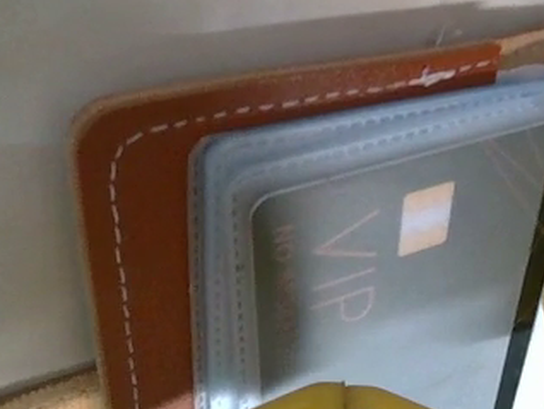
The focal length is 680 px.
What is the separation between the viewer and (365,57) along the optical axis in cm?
8.8

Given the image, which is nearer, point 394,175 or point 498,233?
point 394,175

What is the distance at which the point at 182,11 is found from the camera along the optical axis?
7.4cm

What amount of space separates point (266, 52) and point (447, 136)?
2.9 centimetres

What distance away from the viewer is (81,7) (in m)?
0.069

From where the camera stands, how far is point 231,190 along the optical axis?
0.080 m

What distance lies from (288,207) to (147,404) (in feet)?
0.112

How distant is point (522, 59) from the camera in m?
0.097

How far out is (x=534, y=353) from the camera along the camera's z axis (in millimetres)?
148

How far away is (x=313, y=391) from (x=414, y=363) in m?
0.033

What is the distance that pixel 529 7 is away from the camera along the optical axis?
97mm

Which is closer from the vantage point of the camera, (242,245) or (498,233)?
(242,245)

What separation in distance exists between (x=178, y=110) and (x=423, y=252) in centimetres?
4.7

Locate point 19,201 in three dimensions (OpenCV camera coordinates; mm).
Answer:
(-28, 0, 78)

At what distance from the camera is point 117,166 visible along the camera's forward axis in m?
0.076

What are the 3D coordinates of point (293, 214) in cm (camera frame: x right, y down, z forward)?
(0.3, 0.1, 8.4)

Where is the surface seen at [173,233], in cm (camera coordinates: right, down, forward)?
(-1.2, 0.3, 8.2)

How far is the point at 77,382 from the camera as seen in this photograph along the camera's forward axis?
95 millimetres

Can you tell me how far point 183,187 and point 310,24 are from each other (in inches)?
0.99

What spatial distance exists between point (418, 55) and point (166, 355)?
0.051m

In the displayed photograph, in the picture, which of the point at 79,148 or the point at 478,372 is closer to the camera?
the point at 79,148
